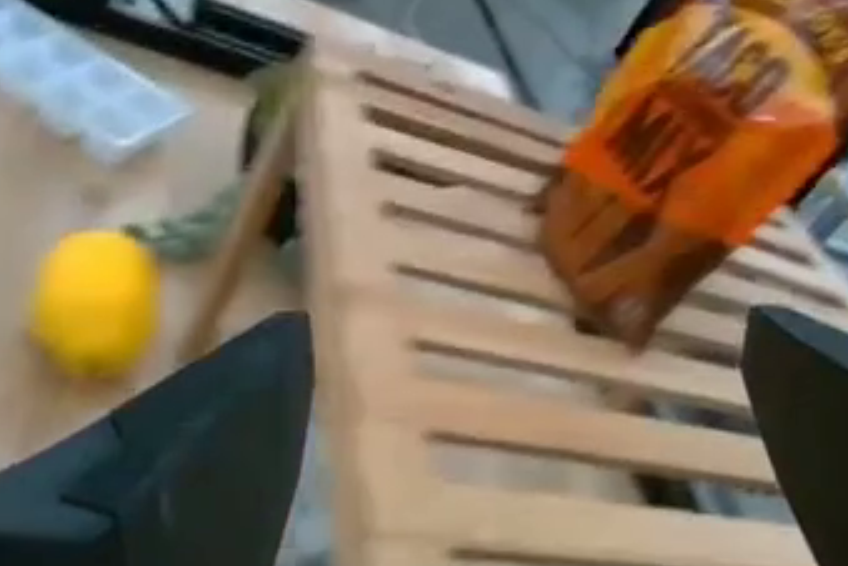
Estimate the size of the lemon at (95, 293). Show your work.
True size ≈ 6.0 cm
Opposite edges: (95, 231), (95, 376)
Size in the image = 376 − 231 = 145 px
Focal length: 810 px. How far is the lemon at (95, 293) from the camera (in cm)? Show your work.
Depth = focal length × true size / size in the image = 810 × 6.0 / 145 = 33.5 cm
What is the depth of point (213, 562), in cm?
7.8
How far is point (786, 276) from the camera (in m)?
0.33
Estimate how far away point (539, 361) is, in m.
0.21
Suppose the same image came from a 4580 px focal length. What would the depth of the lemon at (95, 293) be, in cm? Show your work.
Depth = focal length × true size / size in the image = 4580 × 6.0 / 145 = 189.5 cm
